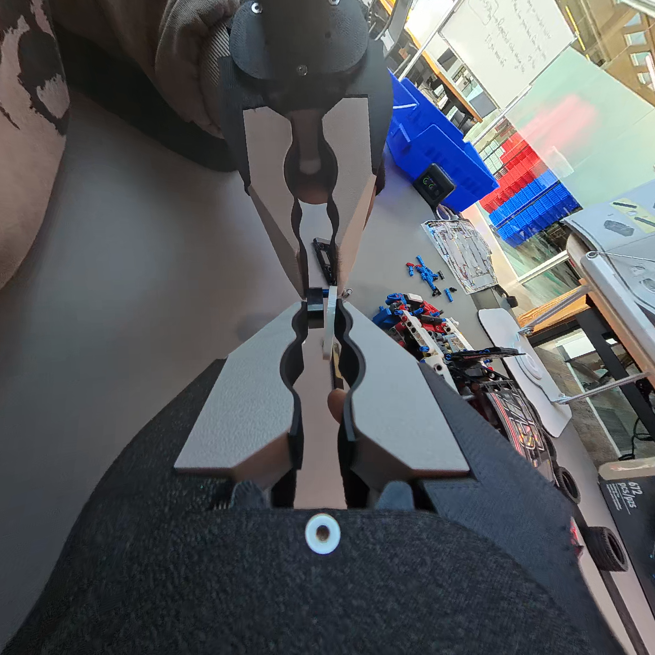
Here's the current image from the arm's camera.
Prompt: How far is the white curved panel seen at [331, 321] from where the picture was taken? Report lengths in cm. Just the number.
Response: 13.2

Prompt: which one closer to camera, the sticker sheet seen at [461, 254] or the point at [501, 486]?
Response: point at [501, 486]

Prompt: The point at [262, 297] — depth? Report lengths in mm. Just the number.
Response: 243

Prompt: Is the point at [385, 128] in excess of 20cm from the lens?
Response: no

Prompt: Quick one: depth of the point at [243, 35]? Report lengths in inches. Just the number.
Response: 6.0

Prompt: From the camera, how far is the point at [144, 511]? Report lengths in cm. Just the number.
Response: 5.5

